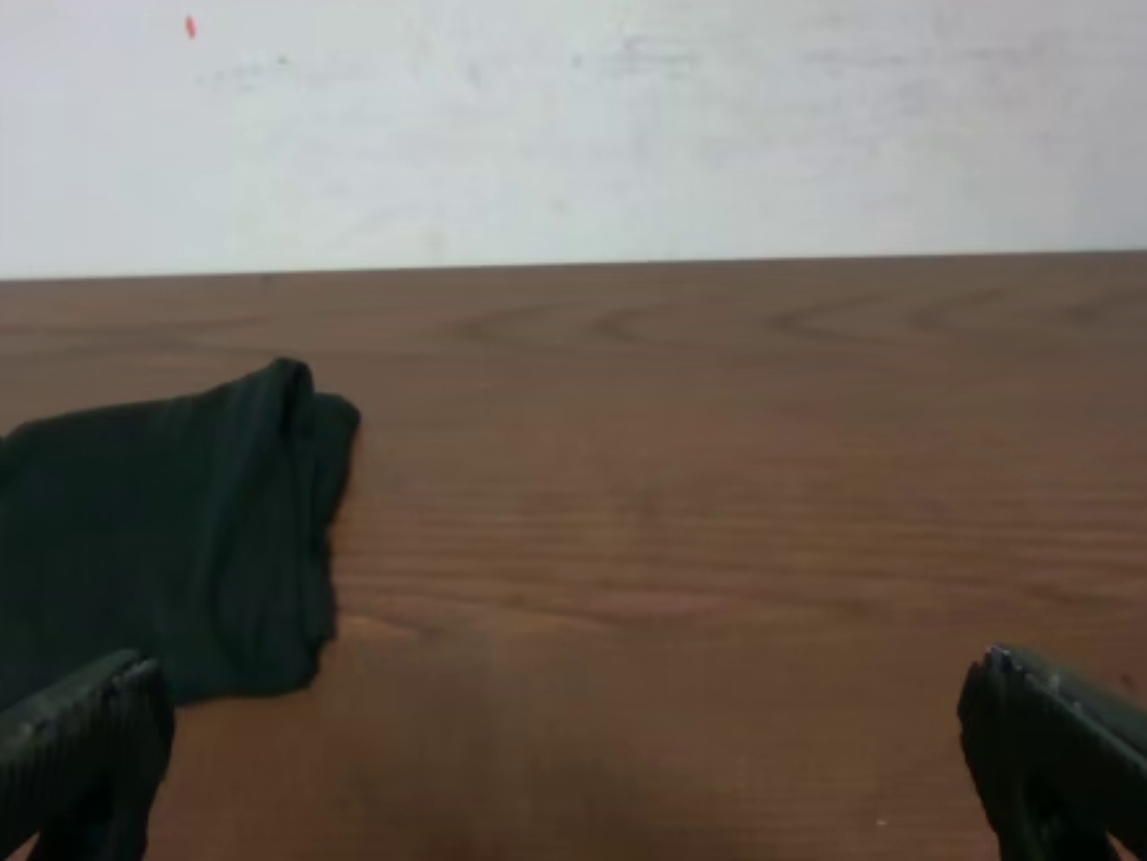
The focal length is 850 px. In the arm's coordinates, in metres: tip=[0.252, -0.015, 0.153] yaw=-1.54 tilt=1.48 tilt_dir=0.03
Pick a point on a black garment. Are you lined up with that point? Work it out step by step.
Black garment: at (115, 531)
Spot straight below the gripper: below the image
Error right in the image ~ -0.182 m
Error up in the image ~ 0.197 m
Image right, in the arm's axes = (cos(yaw), sin(yaw)) = (cos(-1.54), sin(-1.54)) = (0.031, -1.000)
Image up, in the arm's axes = (-sin(yaw), cos(yaw)) = (1.000, 0.031)
Move = error right * image right + error up * image up = -0.182 * (0.031, -1.000) + 0.197 * (1.000, 0.031) = (0.191, 0.188) m
Goal = tip + move = (0.252, -0.015) + (0.191, 0.188) = (0.443, 0.173) m
Length of the move = sqrt(0.191**2 + 0.188**2) = 0.268 m
Lined up (within 0.02 m)? 0.268 >= 0.02, so no
